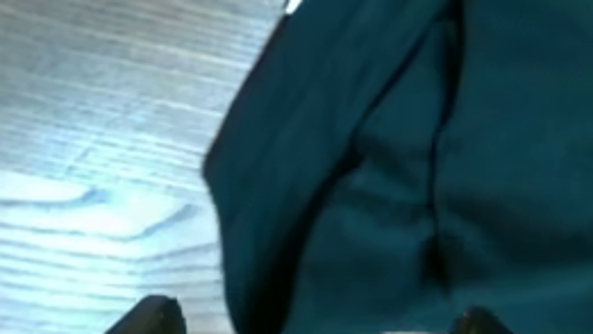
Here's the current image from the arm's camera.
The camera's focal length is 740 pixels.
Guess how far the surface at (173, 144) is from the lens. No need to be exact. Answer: ~0.29m.
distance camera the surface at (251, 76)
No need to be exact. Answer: ~0.28m.
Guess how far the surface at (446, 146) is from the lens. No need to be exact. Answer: ~0.30m.
